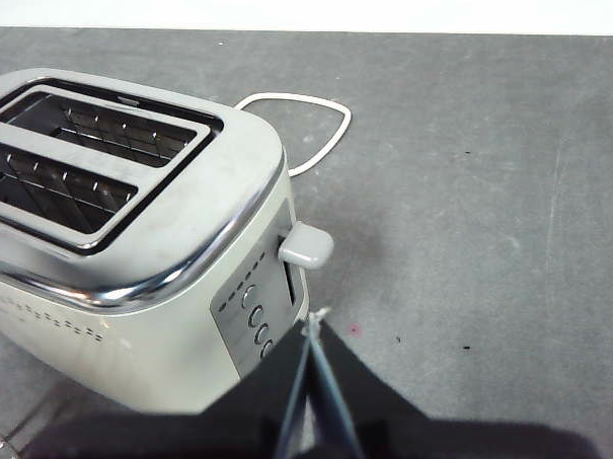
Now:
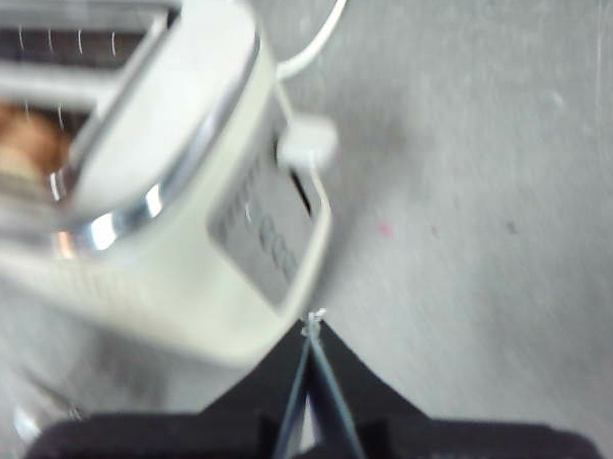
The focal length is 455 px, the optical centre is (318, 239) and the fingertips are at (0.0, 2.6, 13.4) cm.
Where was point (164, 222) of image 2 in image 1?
[176, 299]
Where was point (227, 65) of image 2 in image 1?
[255, 175]
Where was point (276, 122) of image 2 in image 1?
[284, 225]
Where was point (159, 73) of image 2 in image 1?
[197, 173]
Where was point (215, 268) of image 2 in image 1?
[206, 345]
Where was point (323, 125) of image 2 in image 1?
[322, 234]
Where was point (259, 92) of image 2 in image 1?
[277, 201]
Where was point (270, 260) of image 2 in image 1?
[252, 344]
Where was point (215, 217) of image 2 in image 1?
[219, 301]
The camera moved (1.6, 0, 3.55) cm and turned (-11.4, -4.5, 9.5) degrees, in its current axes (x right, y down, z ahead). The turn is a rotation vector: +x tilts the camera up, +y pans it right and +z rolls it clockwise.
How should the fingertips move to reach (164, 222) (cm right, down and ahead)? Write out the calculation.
Same point in image 1: (176, 299)
Lens distortion: small
With the camera's turn undone = (176, 299) rotated by (11.4, 4.5, -9.5) degrees = (220, 227)
Shift in x = 220 - 164 = 56 px
Pixels from centre = 220 - 318 = -98 px
Depth = (focal length * move right - pixels from centre * move ahead) / shift = (455 * 1.6 - (-98) * 3.55) / 56 = (728 - (-347.9)) / 56 = 1075.9 / 56 = 19.2 cm
Right of the camera = (x - centre x) * depth / focal length = (164 - 318) * 19.2 / 455 = -6.5 cm
Down from the camera = (y - centre y) * depth / focal length = (222 - 239) * 19.2 / 455 = -0.7 cm
From the fingertips = (right, down, depth) - fingertips = (-6.5, -0.7, 19.2) - (0.0, 2.6, 13.4) = (-6.5, -3.3, 5.8) cm
Is that point where the fingertips would close? no
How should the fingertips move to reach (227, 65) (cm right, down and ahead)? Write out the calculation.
Same point in image 1: (255, 175)
Lens distortion: small
With the camera's turn undone = (255, 175) rotated by (11.4, 4.5, -9.5) degrees = (271, 89)
Shift in x = 271 - 227 = 44 px
Pixels from centre = 271 - 318 = -47 px
Depth = (focal length * move right - pixels from centre * move ahead) / shift = (455 * 1.6 - (-47) * 3.55) / 44 = (728 - (-166.85)) / 44 = 894.85 / 44 = 20.3 cm
Right of the camera = (x - centre x) * depth / focal length = (227 - 318) * 20.3 / 455 = -4.1 cm
Down from the camera = (y - centre y) * depth / focal length = (65 - 239) * 20.3 / 455 = -7.8 cm
From the fingertips = (right, down, depth) - fingertips = (-4.1, -7.8, 20.3) - (0.0, 2.6, 13.4) = (-4.1, -10.4, 6.9) cm
Is that point where the fingertips would close? no
